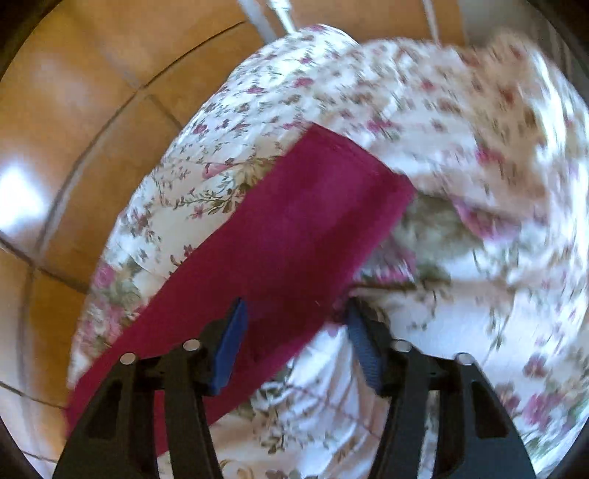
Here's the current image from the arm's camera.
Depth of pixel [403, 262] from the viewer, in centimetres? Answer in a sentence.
Pixel [403, 262] has a depth from the camera of 11.1 cm.
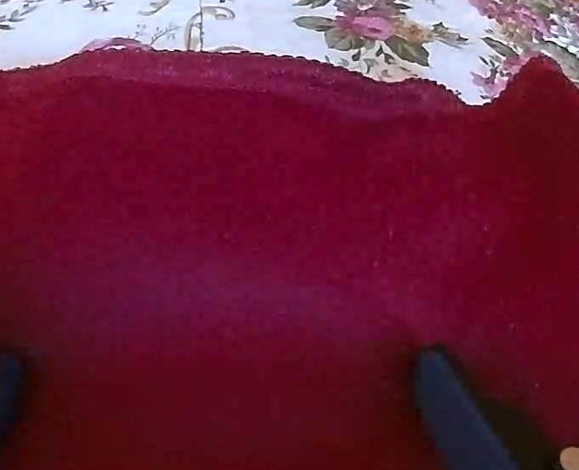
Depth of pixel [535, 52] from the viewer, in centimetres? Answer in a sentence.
Pixel [535, 52] has a depth from the camera of 30.7 cm.
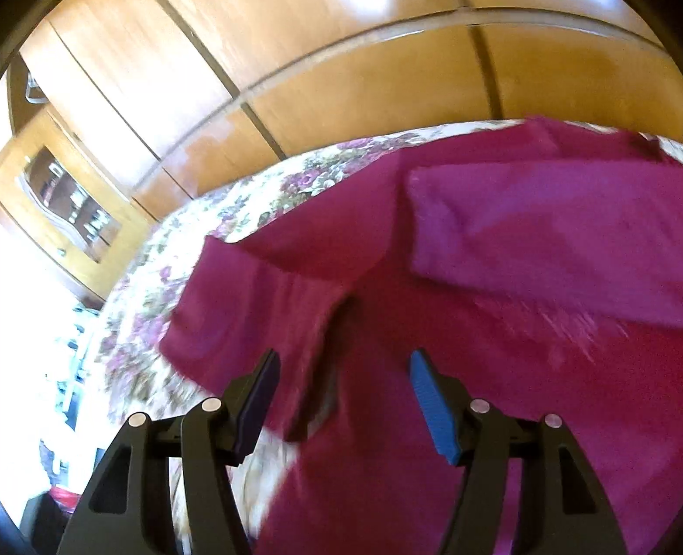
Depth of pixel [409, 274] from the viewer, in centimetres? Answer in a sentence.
Pixel [409, 274] has a depth from the camera of 16.0 cm.
